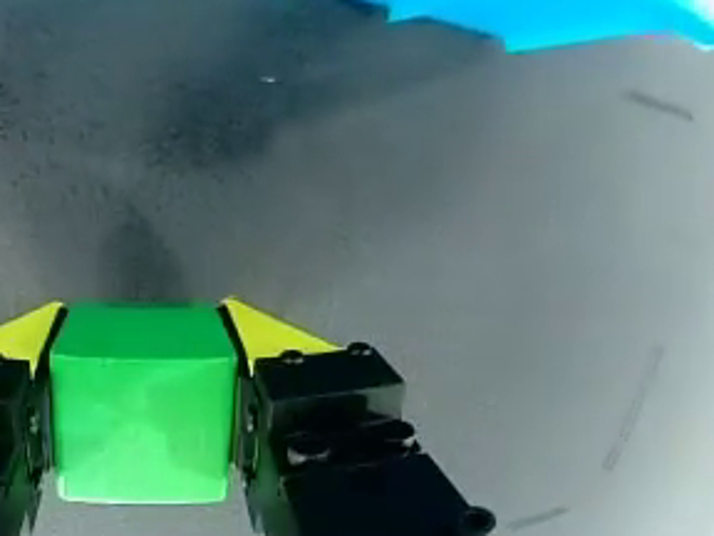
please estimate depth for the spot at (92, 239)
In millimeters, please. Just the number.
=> 106
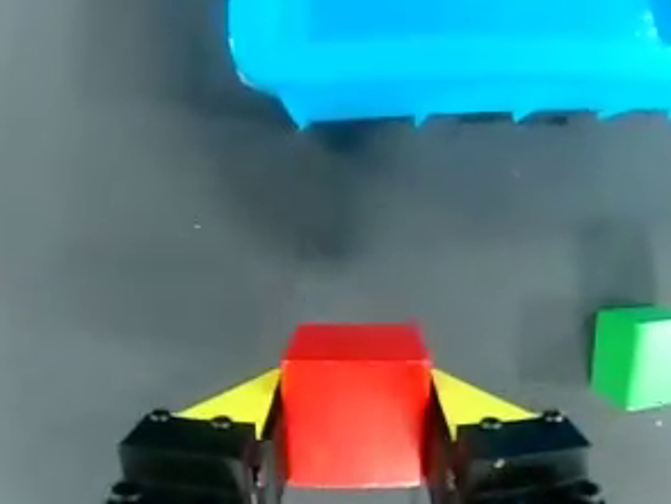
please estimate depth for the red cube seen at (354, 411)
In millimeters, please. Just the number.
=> 104
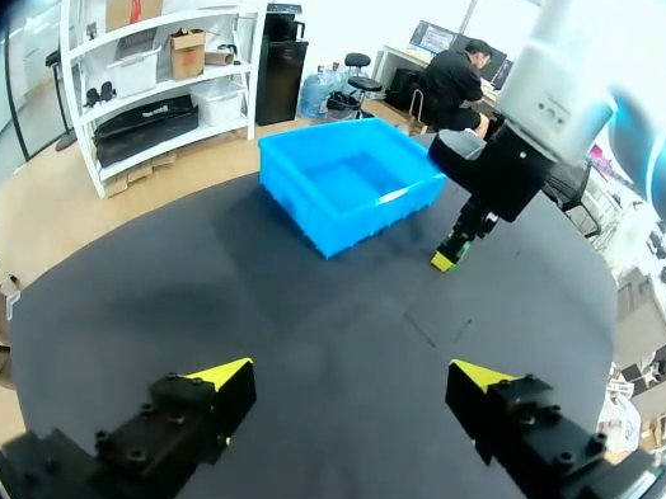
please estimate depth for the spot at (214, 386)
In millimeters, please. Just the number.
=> 73
